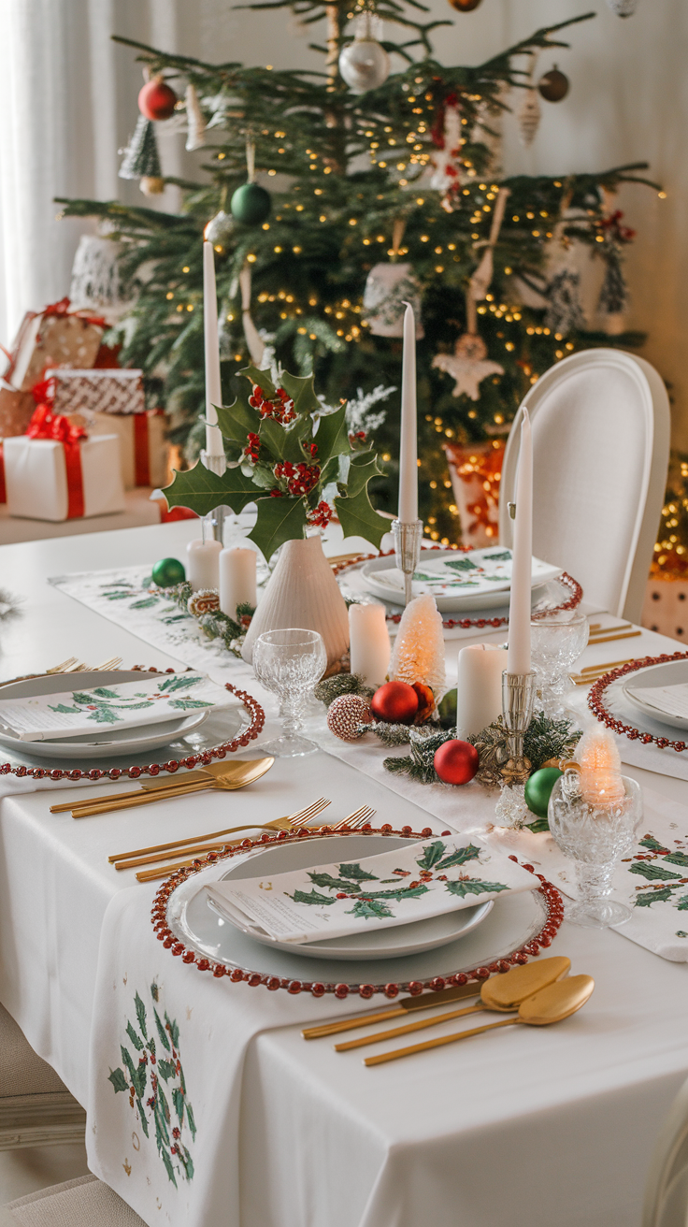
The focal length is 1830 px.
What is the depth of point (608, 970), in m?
1.46
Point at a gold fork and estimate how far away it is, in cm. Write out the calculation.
Pixel: (185, 864)
Edges: (136, 876), (374, 813)
Size in the image = √((374 − 136)² + (876 − 813)²) = 246 px
True size ≈ 23.2 cm
Depth = focal length × true size ÷ size in the image = 1830 × 23.2 ÷ 246 = 172.6 cm
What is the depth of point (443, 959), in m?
1.46
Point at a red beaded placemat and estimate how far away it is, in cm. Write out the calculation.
Pixel: (342, 989)
Edges: (151, 916), (552, 938)
Size in the image = √((552 − 151)² + (938 − 916)²) = 402 px
True size ≈ 32.2 cm
Depth = focal length × true size ÷ size in the image = 1830 × 32.2 ÷ 402 = 146.6 cm
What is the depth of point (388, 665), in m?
2.07
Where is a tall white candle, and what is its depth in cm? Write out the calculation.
Pixel: (522, 558)
Edges: (519, 671), (526, 409)
Size in the image = √((526 − 519)² + (671 − 409)²) = 262 px
True size ≈ 24.0 cm
Depth = focal length × true size ÷ size in the image = 1830 × 24.0 ÷ 262 = 167.6 cm
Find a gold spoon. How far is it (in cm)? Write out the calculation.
Pixel: (491, 998)
Edges: (336, 1052), (569, 966)
Size in the image = √((569 − 336)² + (1052 − 966)²) = 248 px
True size ≈ 19.3 cm
Depth = focal length × true size ÷ size in the image = 1830 × 19.3 ÷ 248 = 142.4 cm
